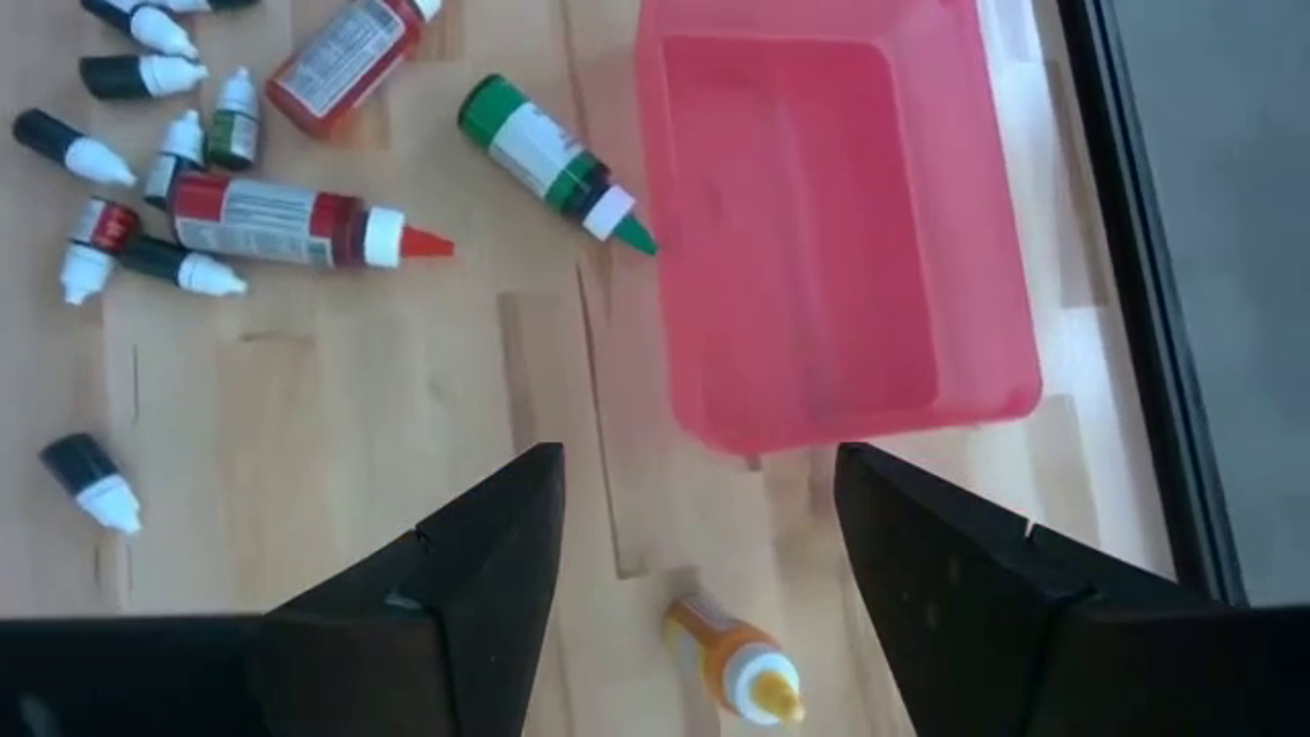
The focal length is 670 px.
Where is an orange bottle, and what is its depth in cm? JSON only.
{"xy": [729, 656], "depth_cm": 26.8}
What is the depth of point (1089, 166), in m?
0.453
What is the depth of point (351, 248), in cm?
30.5
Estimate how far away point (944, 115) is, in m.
0.394
